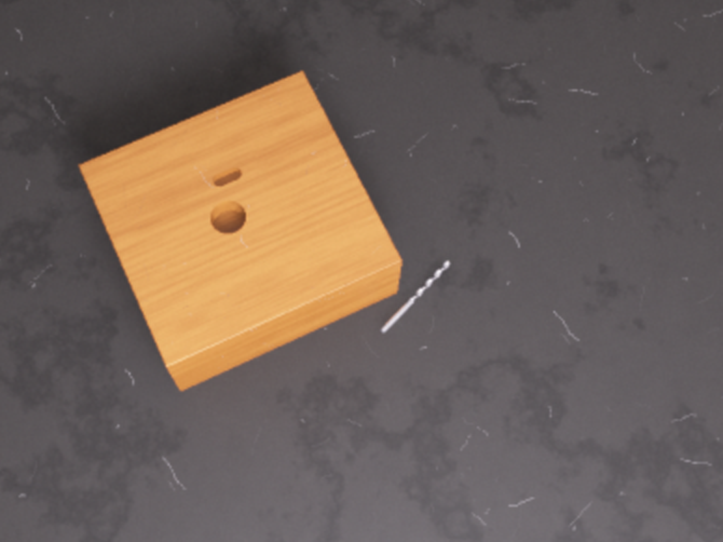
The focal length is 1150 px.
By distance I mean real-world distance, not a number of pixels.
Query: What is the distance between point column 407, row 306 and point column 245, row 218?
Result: 10.3 cm
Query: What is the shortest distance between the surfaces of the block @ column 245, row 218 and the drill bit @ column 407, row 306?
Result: 0.8 cm
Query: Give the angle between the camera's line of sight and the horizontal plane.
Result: 71 deg
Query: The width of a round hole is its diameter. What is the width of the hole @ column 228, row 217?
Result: 1.9 cm
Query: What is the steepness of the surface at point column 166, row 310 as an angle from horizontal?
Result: 0 deg
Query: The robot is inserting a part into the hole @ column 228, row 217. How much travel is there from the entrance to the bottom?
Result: 1.3 cm
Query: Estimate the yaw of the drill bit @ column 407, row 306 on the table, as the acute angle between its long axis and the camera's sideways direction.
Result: 47 deg
